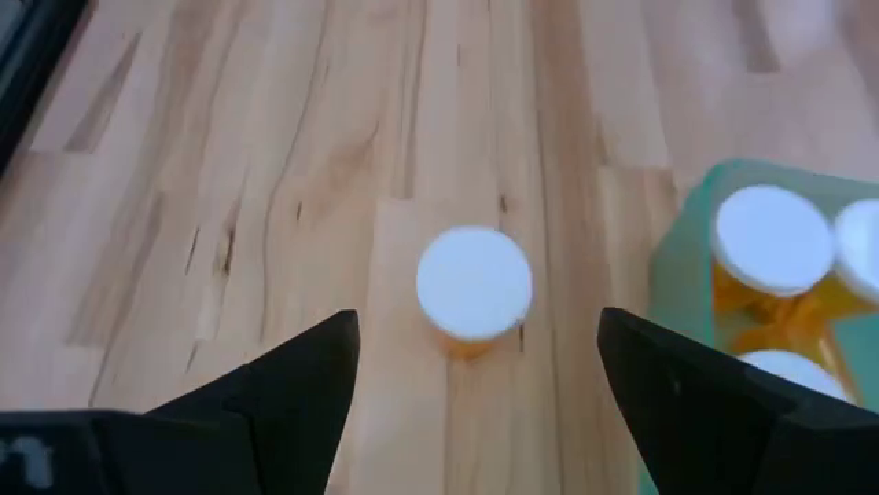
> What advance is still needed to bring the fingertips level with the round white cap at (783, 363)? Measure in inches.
1.4
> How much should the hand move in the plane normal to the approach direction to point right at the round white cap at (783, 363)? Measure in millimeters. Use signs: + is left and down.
[-109, 33]
